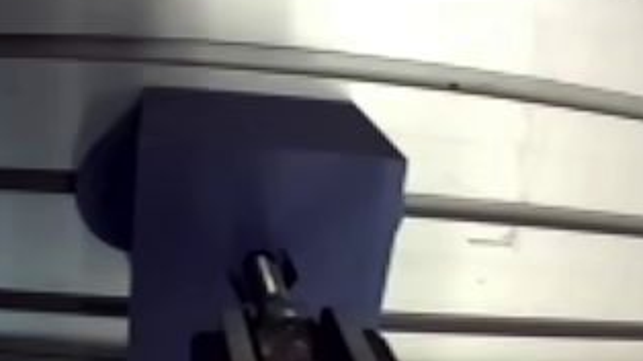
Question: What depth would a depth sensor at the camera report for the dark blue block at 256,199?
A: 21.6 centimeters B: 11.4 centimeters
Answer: A

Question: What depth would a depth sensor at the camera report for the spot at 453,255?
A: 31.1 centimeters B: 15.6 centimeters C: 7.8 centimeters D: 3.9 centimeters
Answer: A

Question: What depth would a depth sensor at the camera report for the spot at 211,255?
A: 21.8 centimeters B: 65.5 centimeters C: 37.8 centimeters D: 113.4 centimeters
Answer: A

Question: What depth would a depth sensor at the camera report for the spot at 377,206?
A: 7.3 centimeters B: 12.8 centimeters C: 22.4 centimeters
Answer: C

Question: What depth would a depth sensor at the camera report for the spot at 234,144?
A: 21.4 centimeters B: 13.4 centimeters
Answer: A

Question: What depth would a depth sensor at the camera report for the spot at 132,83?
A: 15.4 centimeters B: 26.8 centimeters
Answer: B

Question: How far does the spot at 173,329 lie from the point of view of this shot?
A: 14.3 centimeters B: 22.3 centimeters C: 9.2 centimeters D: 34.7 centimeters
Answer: B

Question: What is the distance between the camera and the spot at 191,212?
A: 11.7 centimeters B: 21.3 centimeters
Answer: B

